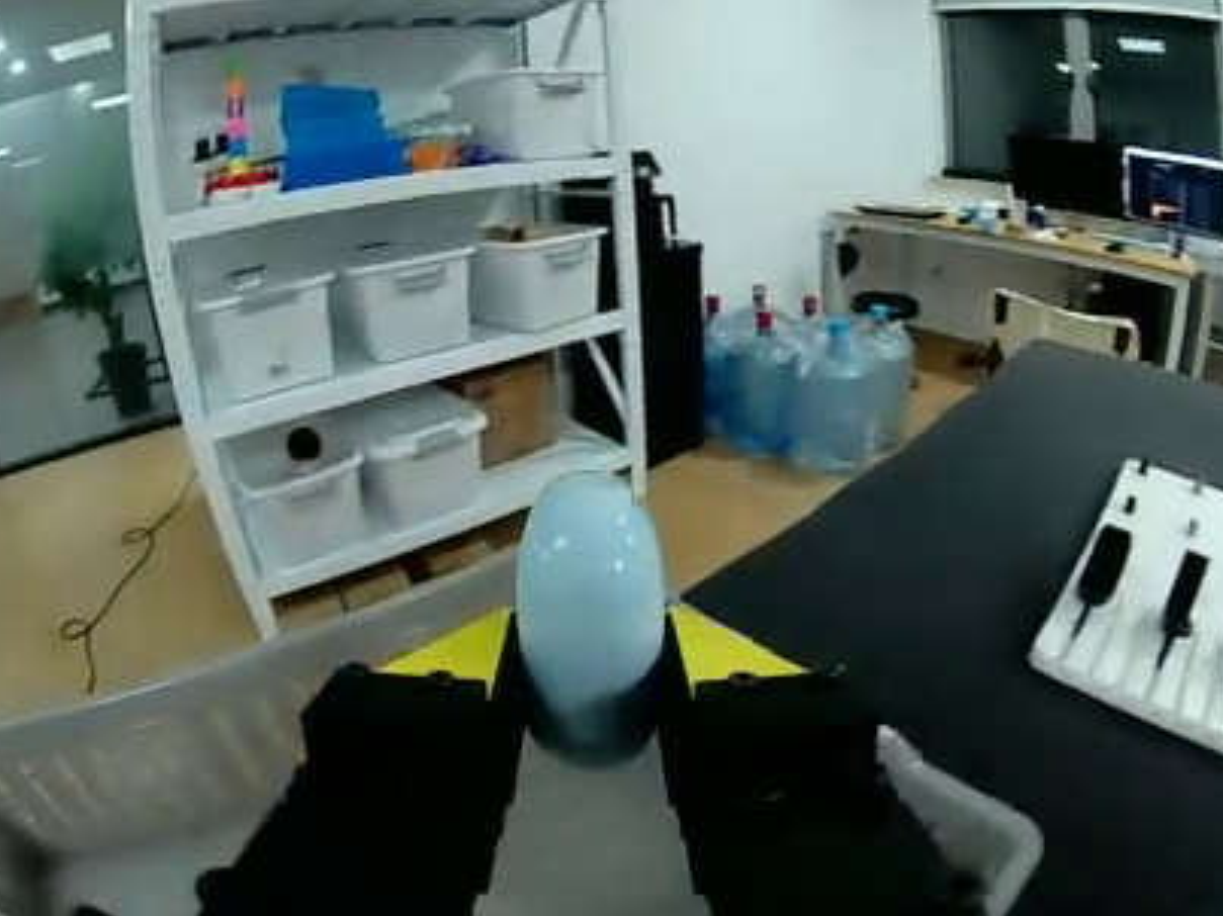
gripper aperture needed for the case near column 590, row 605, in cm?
2.5
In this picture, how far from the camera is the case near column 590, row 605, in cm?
9.5
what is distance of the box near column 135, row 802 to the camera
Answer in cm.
17.4
